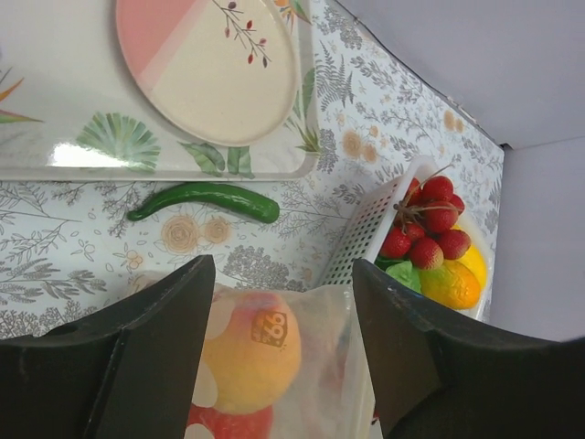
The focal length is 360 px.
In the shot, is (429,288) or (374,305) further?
(429,288)

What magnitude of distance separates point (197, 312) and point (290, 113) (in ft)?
1.208

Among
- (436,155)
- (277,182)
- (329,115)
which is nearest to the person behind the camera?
(277,182)

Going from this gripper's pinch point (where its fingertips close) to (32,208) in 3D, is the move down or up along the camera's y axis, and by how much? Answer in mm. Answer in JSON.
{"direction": "up", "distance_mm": 29}

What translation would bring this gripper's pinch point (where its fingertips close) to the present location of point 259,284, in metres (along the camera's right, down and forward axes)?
(-0.030, 0.055, 0.275)

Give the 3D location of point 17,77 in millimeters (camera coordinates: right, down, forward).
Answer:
(-214, -116, 283)

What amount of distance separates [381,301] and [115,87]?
32.3 centimetres

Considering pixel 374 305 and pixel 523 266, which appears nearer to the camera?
pixel 374 305

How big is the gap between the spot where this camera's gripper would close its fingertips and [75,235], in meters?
0.244

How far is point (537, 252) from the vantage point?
78.0 cm

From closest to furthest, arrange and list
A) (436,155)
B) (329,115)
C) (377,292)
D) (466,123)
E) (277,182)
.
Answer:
1. (377,292)
2. (277,182)
3. (329,115)
4. (436,155)
5. (466,123)

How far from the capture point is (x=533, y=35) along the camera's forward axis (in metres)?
0.526

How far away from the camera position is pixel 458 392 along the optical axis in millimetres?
60

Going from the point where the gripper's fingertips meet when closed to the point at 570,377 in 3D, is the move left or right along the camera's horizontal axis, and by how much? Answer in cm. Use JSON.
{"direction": "right", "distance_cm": 3.4}

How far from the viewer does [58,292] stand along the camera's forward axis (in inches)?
11.90

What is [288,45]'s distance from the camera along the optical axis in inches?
17.34

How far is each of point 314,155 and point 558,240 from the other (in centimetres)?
63.1

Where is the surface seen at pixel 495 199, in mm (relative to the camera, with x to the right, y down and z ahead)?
(484, -53, 817)

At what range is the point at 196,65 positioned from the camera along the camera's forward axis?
1.196 ft

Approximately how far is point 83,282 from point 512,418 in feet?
1.109

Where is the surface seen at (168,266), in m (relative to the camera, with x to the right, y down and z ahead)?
(-0.117, 0.044, 0.360)

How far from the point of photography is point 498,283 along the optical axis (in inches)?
32.36

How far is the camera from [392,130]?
23.10 inches

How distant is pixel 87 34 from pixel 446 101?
62.5 cm

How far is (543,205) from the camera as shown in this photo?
0.795 meters

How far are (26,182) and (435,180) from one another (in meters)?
0.435
